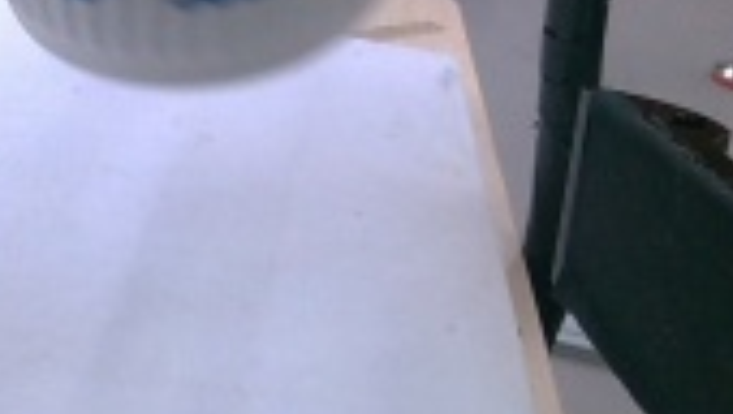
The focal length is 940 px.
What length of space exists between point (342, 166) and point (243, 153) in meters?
0.035

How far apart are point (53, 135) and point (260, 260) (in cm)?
8.8

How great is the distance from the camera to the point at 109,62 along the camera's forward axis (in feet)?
0.366

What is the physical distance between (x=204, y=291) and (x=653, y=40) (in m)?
2.124

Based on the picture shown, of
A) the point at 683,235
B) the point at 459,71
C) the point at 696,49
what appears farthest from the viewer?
the point at 696,49

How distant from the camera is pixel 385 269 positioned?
293 millimetres

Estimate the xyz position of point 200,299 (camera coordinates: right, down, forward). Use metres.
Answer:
(-0.047, 0.026, 0.263)

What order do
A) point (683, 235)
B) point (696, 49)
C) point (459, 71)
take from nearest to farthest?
1. point (683, 235)
2. point (459, 71)
3. point (696, 49)

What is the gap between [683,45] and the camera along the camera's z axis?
2241 millimetres

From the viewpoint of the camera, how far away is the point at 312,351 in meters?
0.258

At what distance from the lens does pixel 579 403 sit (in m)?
1.258

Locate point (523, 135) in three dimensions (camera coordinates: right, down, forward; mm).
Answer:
(264, -127, 1717)

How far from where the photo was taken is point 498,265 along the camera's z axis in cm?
30.7

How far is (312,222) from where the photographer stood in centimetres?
30.3

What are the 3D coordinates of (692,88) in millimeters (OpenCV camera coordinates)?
(649, -248, 2069)

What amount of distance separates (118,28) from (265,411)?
0.492ft

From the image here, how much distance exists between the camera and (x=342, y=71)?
38.6cm

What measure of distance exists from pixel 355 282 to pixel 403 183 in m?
0.058

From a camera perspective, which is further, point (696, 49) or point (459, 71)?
point (696, 49)

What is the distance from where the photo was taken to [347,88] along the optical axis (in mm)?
376

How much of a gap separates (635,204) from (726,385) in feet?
0.068
